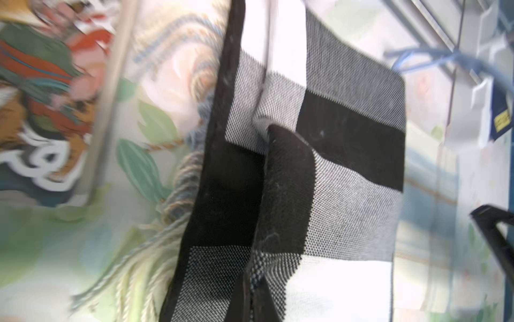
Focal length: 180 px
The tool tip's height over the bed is 80 mm.
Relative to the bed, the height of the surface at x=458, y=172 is 20 mm.
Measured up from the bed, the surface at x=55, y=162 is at 16 mm.
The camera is 169 mm above the bed.
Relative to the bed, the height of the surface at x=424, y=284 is 19 mm.
